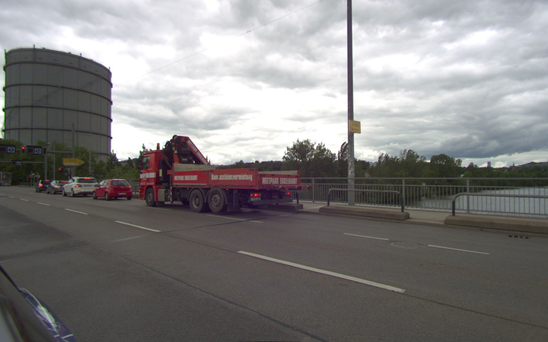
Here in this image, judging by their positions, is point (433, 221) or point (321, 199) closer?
point (433, 221)

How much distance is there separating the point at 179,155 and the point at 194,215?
4.37 m

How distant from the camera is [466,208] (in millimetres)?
10678

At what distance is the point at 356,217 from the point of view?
1023cm

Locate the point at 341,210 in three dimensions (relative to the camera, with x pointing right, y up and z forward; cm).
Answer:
(273, -150, 1084)

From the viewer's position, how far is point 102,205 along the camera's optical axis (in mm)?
14858

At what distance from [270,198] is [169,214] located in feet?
13.6

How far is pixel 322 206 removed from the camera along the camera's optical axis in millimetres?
12786

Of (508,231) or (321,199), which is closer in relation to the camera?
(508,231)

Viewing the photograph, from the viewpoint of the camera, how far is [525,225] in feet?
24.2

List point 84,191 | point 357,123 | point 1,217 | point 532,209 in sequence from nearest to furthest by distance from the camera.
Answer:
point 532,209, point 1,217, point 357,123, point 84,191

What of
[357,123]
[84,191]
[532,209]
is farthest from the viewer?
[84,191]

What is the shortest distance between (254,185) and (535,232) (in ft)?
25.8

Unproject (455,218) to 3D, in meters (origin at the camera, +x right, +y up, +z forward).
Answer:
(5.47, -1.38, 8.40)

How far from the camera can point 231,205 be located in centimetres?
1108

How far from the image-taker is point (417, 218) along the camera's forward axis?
9.36 m

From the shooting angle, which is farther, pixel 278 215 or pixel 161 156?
pixel 161 156

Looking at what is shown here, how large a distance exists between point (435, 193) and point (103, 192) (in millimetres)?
20412

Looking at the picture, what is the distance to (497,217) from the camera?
930cm

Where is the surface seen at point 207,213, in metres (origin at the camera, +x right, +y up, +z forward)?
(-2.53, -1.72, 11.69)

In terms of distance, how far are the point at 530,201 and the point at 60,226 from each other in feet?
48.3

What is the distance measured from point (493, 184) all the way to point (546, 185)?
1.35m

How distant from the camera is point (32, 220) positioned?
974 cm
